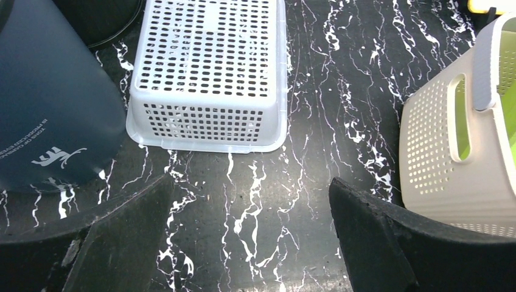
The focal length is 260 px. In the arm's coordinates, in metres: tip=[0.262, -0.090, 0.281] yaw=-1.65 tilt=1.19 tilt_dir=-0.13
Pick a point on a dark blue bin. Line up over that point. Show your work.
Dark blue bin: pixel (55, 103)
Spot straight below the gripper: (231, 215)
Offset right in the picture: about -0.183 m
Offset up in the picture: about 0.093 m
Picture right, in the arm's axes = (cos(yaw), sin(yaw)) = (cos(-1.65), sin(-1.65)) = (-0.079, -0.997)
Picture up, in the arm's axes = (-sin(yaw), cos(yaw)) = (0.997, -0.079)
Move = offset right * picture right + offset up * picture up = -0.183 * (-0.079, -0.997) + 0.093 * (0.997, -0.079) = (0.107, 0.175) m
Goal = tip + move = (0.262, -0.090) + (0.107, 0.175) = (0.369, 0.085) m
Distance to move = sqrt(0.107^2 + 0.175^2) = 0.205 m
Lined up before the move (within 0.02 m)? 0.205 >= 0.02, so no
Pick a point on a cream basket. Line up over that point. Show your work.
Cream basket: pixel (438, 152)
Spot straight below the gripper: (231, 215)
Offset right in the picture: about 0.285 m
Offset up in the picture: about 0.081 m
Picture right, in the arm's axes = (cos(yaw), sin(yaw)) = (cos(-1.65), sin(-1.65)) = (-0.079, -0.997)
Picture up, in the arm's axes = (-sin(yaw), cos(yaw)) = (0.997, -0.079)
Move = offset right * picture right + offset up * picture up = 0.285 * (-0.079, -0.997) + 0.081 * (0.997, -0.079) = (0.058, -0.291) m
Goal = tip + move = (0.262, -0.090) + (0.058, -0.291) = (0.320, -0.381) m
Distance to move = sqrt(0.058^2 + (-0.291)^2) = 0.297 m
Lined up before the move (within 0.02 m)? 0.297 >= 0.02, so no
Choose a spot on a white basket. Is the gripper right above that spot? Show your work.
White basket: pixel (213, 61)
Spot straight below the gripper: (231, 215)
Offset right in the picture: about -0.034 m
Offset up in the picture: about 0.198 m
Picture right, in the arm's axes = (cos(yaw), sin(yaw)) = (cos(-1.65), sin(-1.65)) = (-0.079, -0.997)
Picture up, in the arm's axes = (-sin(yaw), cos(yaw)) = (0.997, -0.079)
Move = offset right * picture right + offset up * picture up = -0.034 * (-0.079, -0.997) + 0.198 * (0.997, -0.079) = (0.200, 0.018) m
Goal = tip + move = (0.262, -0.090) + (0.200, 0.018) = (0.462, -0.072) m
Distance to move = sqrt(0.200^2 + 0.018^2) = 0.201 m
Lined up (within 0.02 m)? 0.201 >= 0.02, so no
